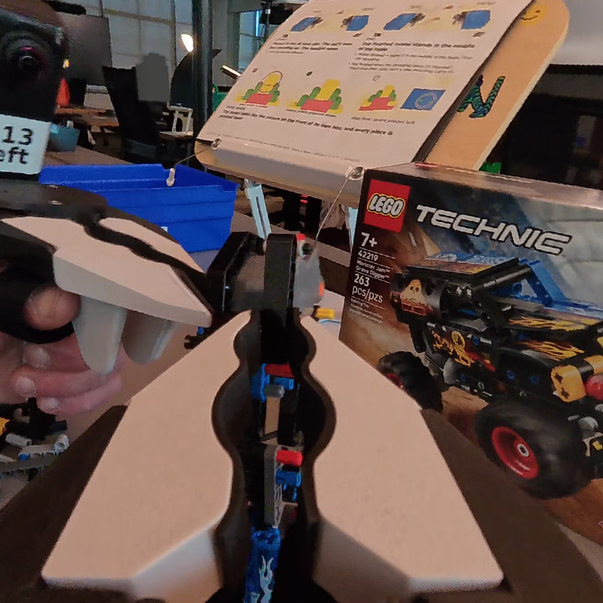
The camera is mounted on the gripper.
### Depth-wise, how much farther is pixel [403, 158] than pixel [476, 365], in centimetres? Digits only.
9.6

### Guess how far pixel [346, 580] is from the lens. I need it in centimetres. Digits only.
6.6

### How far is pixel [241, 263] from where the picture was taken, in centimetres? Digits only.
17.2

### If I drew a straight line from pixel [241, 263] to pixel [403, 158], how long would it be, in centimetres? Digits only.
27.2

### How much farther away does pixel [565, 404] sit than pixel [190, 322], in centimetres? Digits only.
11.0

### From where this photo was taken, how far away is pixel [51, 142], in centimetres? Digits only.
149.0

